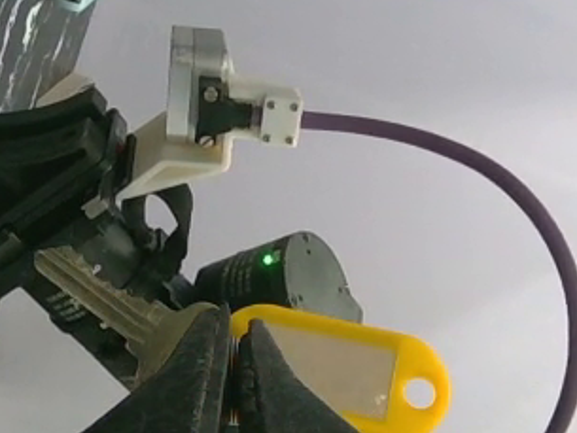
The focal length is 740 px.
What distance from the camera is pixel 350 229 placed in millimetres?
923

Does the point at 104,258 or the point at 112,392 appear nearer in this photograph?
the point at 104,258

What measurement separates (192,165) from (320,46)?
0.626 metres

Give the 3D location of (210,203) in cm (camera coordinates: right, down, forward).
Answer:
(-9.5, -1.6, 90.4)

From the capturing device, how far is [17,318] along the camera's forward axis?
899mm

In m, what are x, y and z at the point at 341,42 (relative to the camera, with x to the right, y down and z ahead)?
(0.062, -0.206, 0.893)

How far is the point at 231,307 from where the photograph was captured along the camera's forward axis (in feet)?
1.010

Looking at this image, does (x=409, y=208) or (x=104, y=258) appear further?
(x=409, y=208)

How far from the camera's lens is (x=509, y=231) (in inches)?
36.86

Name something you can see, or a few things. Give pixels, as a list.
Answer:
- yellow-headed key (350, 377)

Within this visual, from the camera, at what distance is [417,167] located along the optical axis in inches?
36.18

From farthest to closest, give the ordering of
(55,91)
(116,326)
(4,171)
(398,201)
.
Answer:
(398,201) → (55,91) → (116,326) → (4,171)

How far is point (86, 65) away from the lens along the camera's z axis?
2.819 ft

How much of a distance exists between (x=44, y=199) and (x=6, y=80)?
327mm

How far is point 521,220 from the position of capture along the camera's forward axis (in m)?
0.935

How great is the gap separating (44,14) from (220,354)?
1.877 ft

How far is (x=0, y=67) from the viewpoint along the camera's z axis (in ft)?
1.789

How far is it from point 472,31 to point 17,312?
65.0 cm
